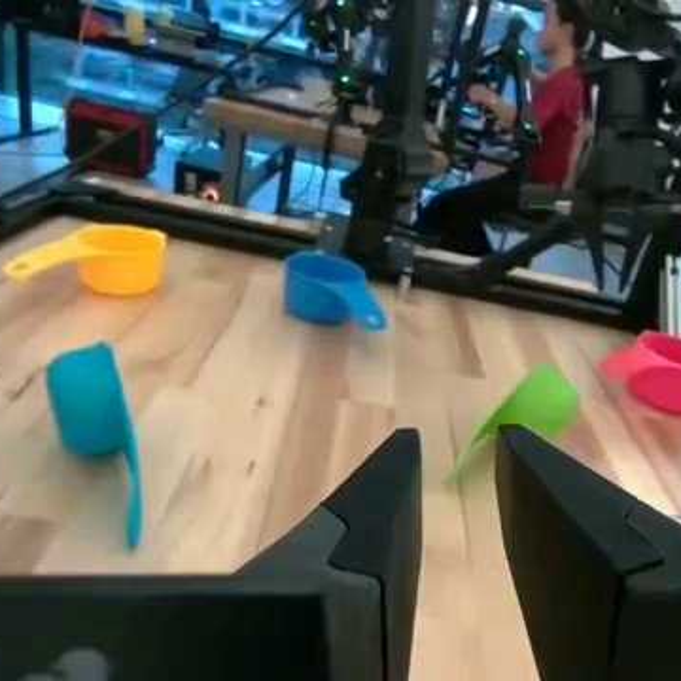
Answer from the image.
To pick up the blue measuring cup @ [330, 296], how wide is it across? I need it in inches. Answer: Approximately 3.4 inches
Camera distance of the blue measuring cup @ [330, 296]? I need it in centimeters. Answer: Approximately 59.2 centimeters
